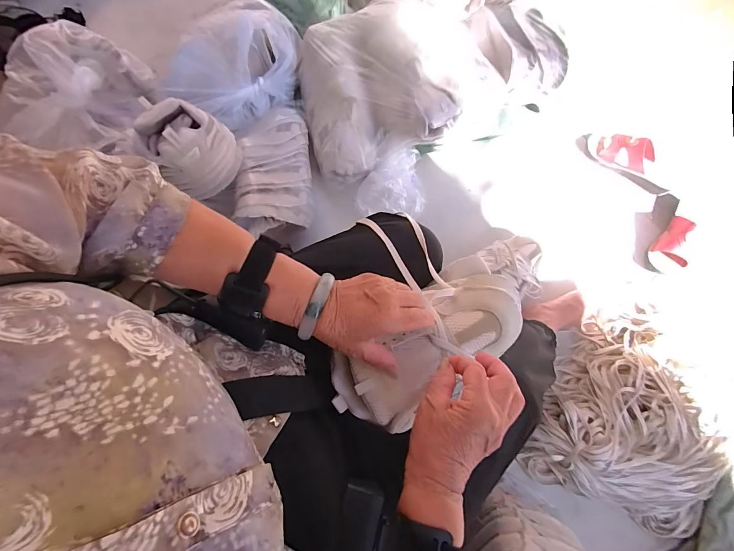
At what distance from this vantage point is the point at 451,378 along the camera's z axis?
32.4cm

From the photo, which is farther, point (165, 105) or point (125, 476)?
point (165, 105)

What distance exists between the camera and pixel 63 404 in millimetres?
153

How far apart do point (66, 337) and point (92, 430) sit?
0.043 meters

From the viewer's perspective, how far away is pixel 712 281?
2.780 ft

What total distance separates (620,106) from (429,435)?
1077mm

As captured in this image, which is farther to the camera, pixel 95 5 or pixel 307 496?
pixel 95 5

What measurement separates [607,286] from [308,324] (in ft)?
2.661

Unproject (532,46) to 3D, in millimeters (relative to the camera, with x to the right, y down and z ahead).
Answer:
(391, -543, 850)

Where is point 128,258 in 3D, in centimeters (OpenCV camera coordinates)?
(-17.7, -1.3, 26.6)

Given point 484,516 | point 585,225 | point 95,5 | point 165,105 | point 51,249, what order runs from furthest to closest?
point 95,5
point 585,225
point 165,105
point 484,516
point 51,249

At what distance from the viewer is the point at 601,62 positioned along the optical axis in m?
0.931

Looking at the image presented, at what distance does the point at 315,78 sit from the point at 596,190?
2.476ft

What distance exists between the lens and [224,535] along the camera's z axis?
0.577 feet

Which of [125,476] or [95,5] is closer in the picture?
[125,476]

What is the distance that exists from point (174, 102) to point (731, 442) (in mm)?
1196

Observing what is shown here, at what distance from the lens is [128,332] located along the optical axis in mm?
189

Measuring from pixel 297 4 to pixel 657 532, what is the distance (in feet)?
5.123

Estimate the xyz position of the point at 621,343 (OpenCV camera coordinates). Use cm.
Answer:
(54.6, 14.6, 77.1)

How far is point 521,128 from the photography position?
1.000m

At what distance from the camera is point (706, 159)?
0.997m

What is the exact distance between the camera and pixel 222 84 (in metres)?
0.809

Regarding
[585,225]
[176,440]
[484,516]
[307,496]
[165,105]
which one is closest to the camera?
[176,440]
